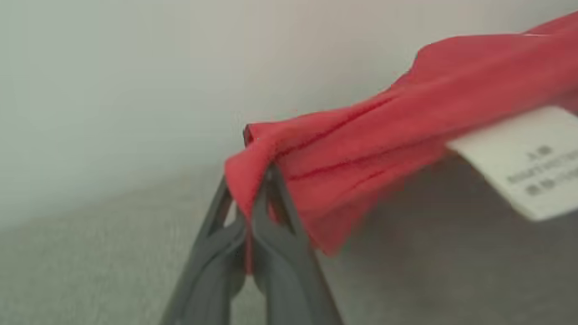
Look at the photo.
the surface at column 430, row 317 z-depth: 162 mm.
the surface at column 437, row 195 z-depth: 221 mm.
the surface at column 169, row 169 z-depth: 430 mm.
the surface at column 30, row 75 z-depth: 342 mm.
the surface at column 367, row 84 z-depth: 448 mm.
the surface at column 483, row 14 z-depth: 446 mm.
